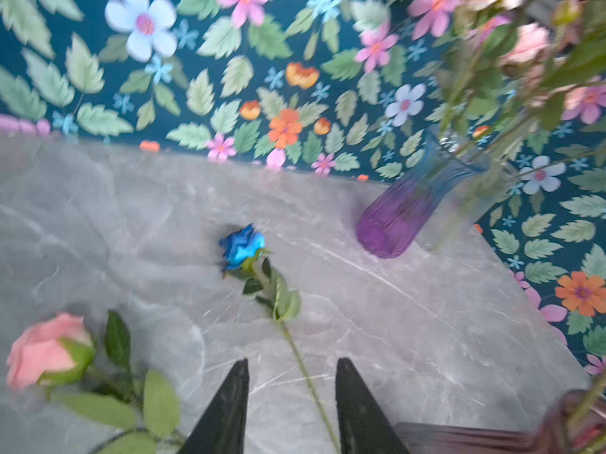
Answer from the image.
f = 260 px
- If the blue rose at (242, 243) were mistakenly moved to exactly where the pink rose at (53, 348) is, would it shift to the right or left?
- Left
- Of the two sideways gaps around the pink rose at (53, 348), is the gap to the left border the smaller one?
- Yes
- In top-left-origin pixel coordinates, is the y of the pink rose at (53, 348) minus the y of the blue rose at (242, 243) negative or positive?
- Positive
